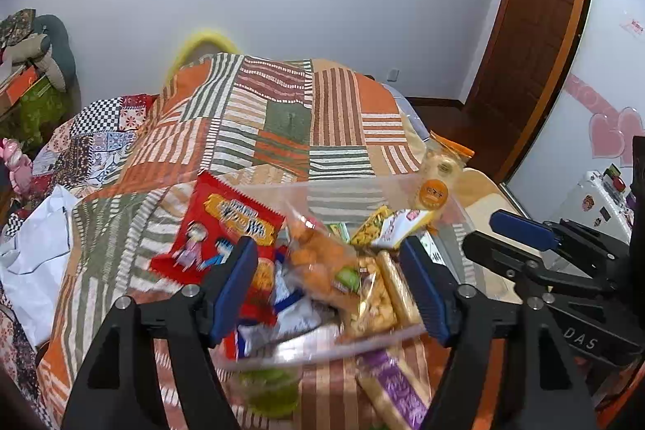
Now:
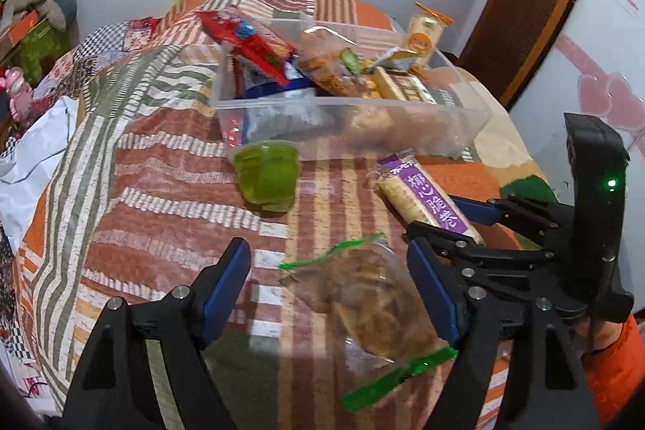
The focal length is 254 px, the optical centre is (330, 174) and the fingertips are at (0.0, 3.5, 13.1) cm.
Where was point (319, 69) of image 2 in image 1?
[314, 285]
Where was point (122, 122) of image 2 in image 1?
[117, 293]
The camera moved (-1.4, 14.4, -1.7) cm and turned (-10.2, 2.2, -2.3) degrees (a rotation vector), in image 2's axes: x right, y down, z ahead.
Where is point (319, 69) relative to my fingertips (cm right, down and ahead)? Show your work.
In image 1: (314, 285)
Lens distortion: too large to triangulate
Estimated depth: about 20.7 cm
Right of the camera: about -0.9 cm
Down from the camera: about -9.2 cm
From the fingertips = (right, down, depth) - fingertips = (-0.9, -9.2, 20.7) - (0.0, 3.5, 13.1) = (-0.9, -12.7, 7.6) cm
Between the fingers? no
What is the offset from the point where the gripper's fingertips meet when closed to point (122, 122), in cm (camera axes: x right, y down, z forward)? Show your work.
In image 1: (117, 293)
Lens distortion: too large to triangulate
Estimated depth: about 20.3 cm
Right of the camera: about -22.6 cm
Down from the camera: about -5.8 cm
From the fingertips = (right, down, depth) - fingertips = (-22.6, -5.8, 20.3) - (0.0, 3.5, 13.1) = (-22.6, -9.3, 7.2) cm
Between the fingers? no
